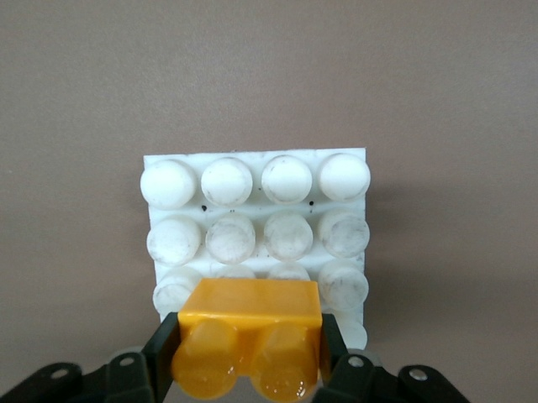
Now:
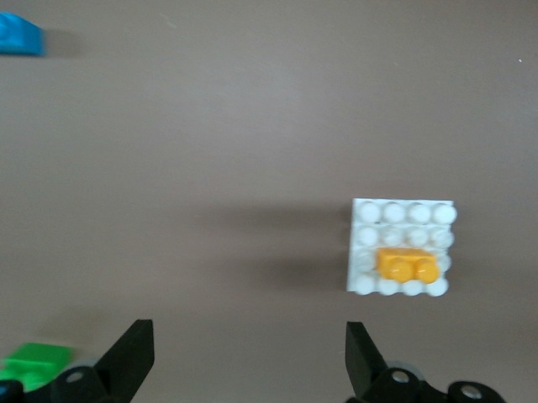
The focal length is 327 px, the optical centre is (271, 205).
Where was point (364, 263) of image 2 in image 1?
[169, 302]
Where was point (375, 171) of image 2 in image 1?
[183, 92]
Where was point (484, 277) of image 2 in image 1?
[445, 305]
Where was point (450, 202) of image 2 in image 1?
[361, 152]
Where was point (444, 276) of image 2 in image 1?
[363, 311]
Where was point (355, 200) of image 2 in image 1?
[146, 159]
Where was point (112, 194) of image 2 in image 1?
out of view
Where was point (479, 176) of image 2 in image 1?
[417, 91]
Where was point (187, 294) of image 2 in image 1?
out of view
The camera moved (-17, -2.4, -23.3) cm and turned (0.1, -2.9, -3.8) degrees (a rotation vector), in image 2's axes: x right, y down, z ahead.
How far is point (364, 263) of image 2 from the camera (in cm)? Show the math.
In image 1: (169, 302)
Lens distortion: small
Corrected for the turn = (169, 302) rotated by (-0.1, 2.9, 3.8) degrees = (181, 295)
Disparity in x = 181 - 364 = -183 px
Pixels from centre = 181 - 271 = -90 px
Depth = (focal length * move right - pixels from centre * move ahead) / disparity = (327 * (-17) - (-90) * (-23.3)) / (-183) = (-5559 - 2097) / (-183) = -7656 / (-183) = 41.8 cm
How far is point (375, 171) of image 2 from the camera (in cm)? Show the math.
In image 1: (183, 92)
Lens distortion: small
Corrected for the turn = (183, 92) rotated by (-0.1, 2.9, 3.8) degrees = (208, 89)
Disparity in x = 208 - 375 = -167 px
Pixels from centre = 208 - 271 = -63 px
Depth = (focal length * move right - pixels from centre * move ahead) / disparity = (327 * (-17) - (-63) * (-23.3)) / (-167) = (-5559 - 1467.9) / (-167) = -7026.9 / (-167) = 42.1 cm
